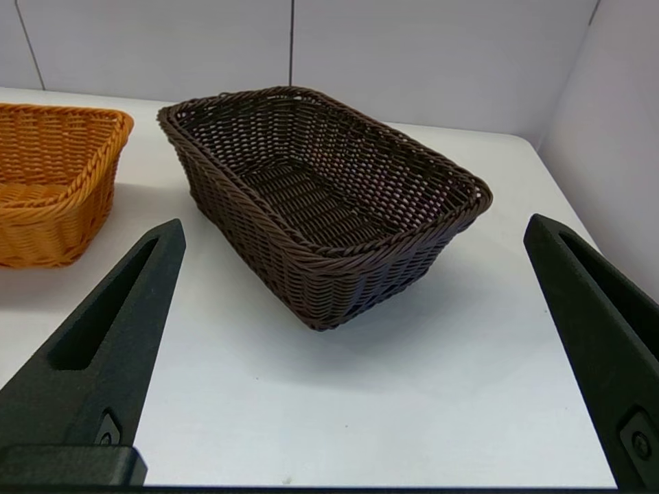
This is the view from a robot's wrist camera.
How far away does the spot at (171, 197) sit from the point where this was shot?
20.1 in.
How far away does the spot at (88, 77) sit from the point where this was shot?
26.4 in.
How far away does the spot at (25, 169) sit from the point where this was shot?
18.2 in.
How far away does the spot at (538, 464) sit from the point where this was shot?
12.3 in.
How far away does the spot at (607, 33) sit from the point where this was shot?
23.9 in.
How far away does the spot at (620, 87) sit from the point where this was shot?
22.5 in.
